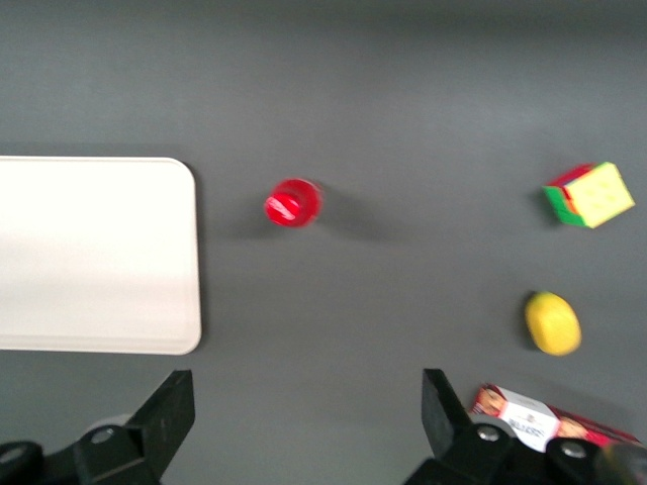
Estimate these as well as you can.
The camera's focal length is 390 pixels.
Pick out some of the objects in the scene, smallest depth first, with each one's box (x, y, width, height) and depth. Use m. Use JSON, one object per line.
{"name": "red bottle", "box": [264, 179, 58, 49], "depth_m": 0.331}
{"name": "colorful puzzle cube", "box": [543, 162, 92, 66], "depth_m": 0.445}
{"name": "yellow lemon", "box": [526, 292, 55, 64], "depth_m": 0.479}
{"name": "red snack box", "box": [472, 384, 167, 68], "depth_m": 0.508}
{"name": "white tray", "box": [0, 157, 201, 198], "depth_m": 0.524}

